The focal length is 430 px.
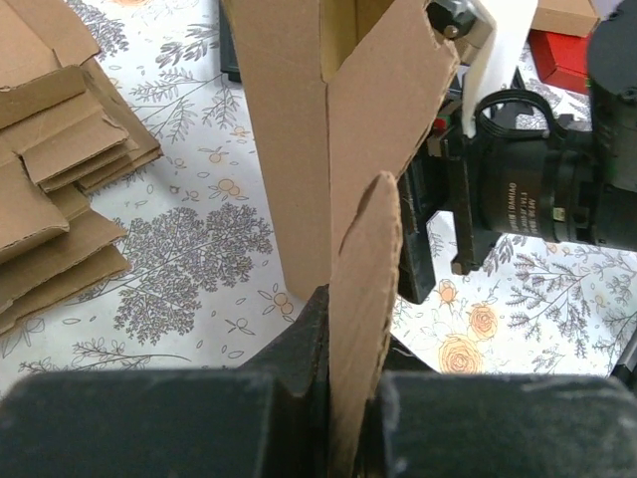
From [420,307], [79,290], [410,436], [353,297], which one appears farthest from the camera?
[420,307]

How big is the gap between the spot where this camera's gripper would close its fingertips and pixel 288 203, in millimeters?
102

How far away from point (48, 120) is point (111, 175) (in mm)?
51

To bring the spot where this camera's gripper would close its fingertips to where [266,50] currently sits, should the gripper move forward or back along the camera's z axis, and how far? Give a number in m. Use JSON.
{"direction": "forward", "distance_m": 0.033}

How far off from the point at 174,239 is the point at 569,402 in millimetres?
295

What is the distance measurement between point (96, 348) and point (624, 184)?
28.5 centimetres

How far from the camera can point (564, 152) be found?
19.2cm

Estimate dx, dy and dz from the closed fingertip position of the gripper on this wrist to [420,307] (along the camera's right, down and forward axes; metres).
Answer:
(0.072, 0.033, 0.183)

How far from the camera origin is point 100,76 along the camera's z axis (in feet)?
1.039

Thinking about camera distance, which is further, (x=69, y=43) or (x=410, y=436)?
(x=69, y=43)

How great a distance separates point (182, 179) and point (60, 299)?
0.119m

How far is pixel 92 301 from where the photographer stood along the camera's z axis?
27.1cm

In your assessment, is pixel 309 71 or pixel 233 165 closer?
pixel 309 71

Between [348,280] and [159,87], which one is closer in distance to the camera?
[348,280]

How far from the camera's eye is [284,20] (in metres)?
0.167

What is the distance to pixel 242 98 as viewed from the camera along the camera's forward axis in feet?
1.190

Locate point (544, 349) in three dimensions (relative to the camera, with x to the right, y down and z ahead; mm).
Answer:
(192, 93, 348)

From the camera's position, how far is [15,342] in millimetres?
252

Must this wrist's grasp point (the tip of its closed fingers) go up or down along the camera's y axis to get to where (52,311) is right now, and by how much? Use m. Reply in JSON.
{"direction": "down", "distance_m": 0.023}

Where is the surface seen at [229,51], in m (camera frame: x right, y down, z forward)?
(-0.071, -0.152, 0.352)

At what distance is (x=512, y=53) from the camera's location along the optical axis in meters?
0.201

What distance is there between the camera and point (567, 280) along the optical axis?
385mm

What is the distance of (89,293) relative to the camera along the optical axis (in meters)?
0.273

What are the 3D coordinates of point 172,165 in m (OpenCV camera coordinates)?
(-0.106, -0.053, 0.322)

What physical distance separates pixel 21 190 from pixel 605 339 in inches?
18.29

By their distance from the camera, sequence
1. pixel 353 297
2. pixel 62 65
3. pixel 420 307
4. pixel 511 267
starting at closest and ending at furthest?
pixel 353 297 < pixel 62 65 < pixel 420 307 < pixel 511 267

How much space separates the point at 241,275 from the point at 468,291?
0.608ft
